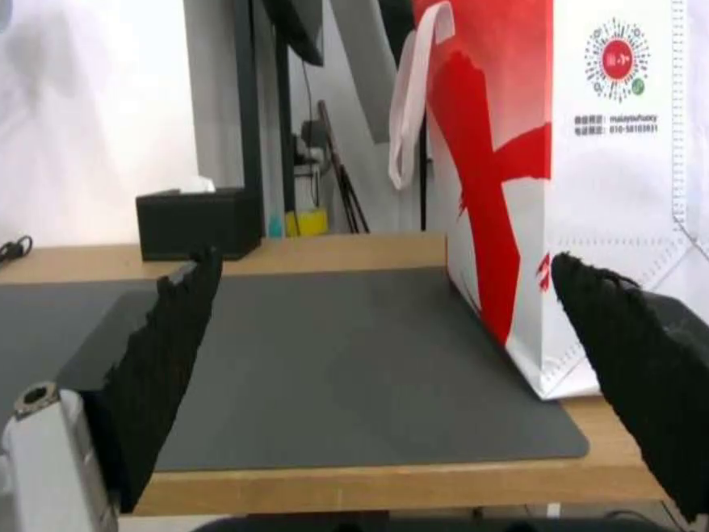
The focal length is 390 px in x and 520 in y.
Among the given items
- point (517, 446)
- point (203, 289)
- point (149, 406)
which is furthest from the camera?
point (517, 446)

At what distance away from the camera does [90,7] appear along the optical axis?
82.8 cm

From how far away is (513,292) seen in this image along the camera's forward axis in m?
0.32

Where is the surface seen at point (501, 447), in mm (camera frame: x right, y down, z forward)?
(100, 93, 268)

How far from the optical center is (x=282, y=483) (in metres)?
0.26

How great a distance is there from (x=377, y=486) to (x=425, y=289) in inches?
12.23

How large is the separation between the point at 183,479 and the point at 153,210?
557 millimetres

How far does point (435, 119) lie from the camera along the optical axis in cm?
38.3

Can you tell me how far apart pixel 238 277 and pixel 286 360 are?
274 mm

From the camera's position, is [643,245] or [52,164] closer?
[643,245]

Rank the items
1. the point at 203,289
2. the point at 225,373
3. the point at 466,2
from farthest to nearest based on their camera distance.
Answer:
the point at 225,373 > the point at 466,2 > the point at 203,289

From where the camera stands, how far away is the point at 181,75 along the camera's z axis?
0.84 metres

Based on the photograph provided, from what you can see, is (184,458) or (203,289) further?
(184,458)

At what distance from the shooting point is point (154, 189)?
0.89 meters

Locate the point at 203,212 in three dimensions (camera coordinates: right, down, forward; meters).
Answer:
(-0.271, -0.072, 0.709)

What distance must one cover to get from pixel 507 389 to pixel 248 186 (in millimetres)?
788

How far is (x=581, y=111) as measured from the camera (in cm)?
27.9

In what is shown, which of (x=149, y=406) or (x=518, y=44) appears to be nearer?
(x=149, y=406)

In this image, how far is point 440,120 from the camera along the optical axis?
1.230 feet

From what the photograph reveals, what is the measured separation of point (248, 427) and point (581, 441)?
0.24m

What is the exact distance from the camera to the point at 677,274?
0.919ft

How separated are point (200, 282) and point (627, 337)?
106 millimetres

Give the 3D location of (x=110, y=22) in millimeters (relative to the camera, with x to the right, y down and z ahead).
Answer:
(-519, -389, 831)
